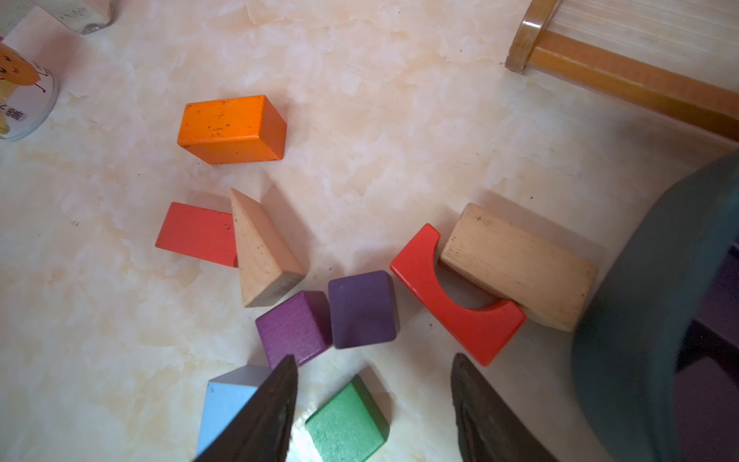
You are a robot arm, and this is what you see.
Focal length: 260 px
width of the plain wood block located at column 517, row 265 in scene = 3.0 centimeters.
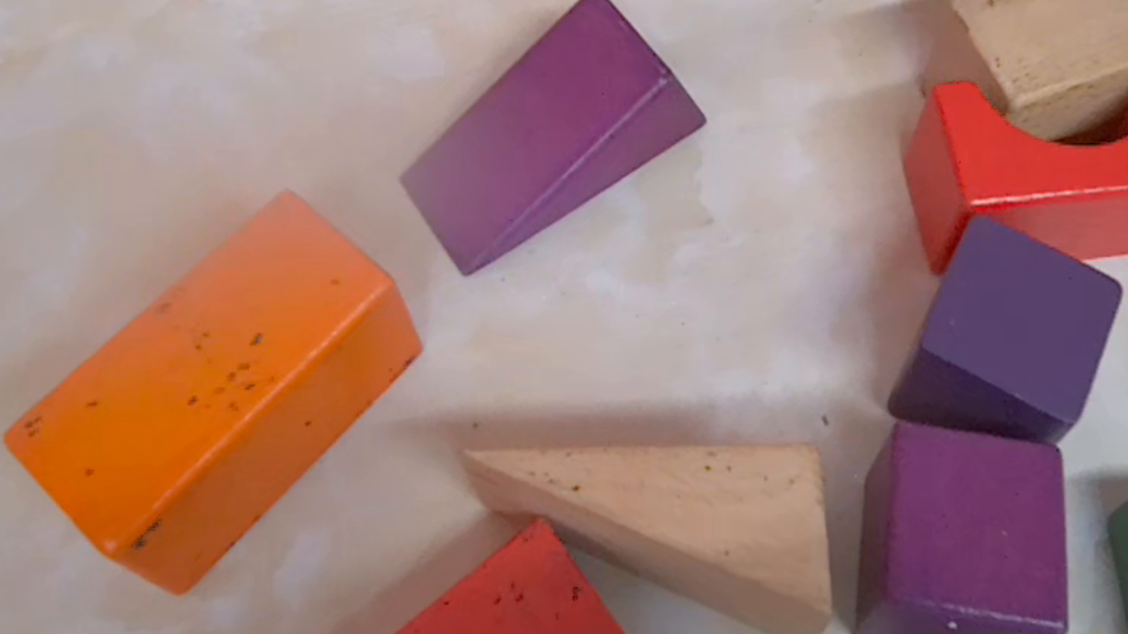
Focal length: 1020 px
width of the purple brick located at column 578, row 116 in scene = 3.2 centimeters.
